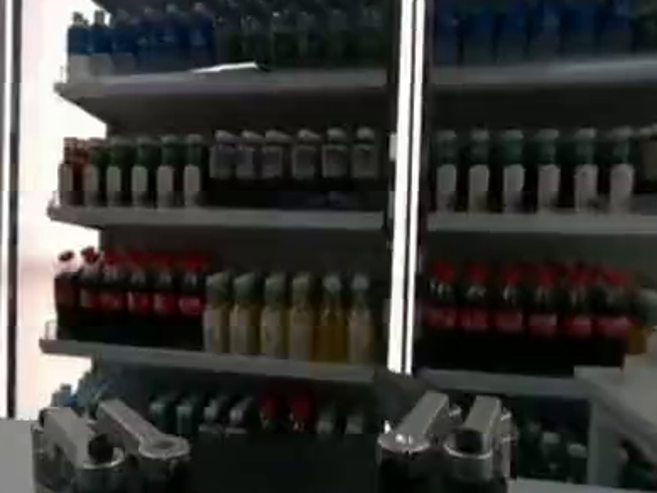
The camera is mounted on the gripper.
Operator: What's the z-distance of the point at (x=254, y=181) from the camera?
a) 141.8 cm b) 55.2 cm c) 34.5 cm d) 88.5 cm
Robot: a
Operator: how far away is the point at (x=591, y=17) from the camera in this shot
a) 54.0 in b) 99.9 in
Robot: a
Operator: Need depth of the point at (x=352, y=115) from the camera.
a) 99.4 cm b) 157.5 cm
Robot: b
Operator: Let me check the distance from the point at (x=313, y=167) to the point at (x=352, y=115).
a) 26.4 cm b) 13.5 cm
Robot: a
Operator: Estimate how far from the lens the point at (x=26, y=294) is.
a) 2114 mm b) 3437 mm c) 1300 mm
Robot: a
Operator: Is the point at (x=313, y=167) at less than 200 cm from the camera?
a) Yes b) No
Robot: a
